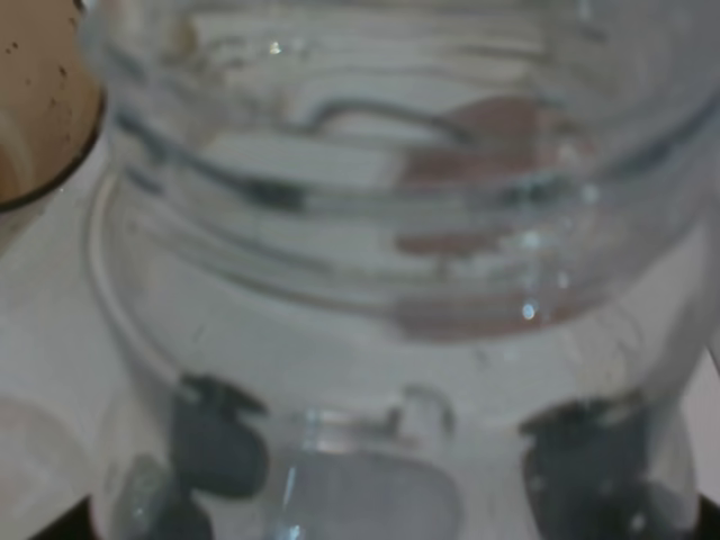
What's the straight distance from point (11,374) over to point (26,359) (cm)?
0.6 cm

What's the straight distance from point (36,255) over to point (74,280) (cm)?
1.6 cm

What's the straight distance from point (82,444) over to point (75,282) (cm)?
5.6 cm

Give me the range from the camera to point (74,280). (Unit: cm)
24.1 cm

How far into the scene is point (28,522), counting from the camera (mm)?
221 mm

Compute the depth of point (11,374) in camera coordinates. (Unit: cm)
22.9 cm

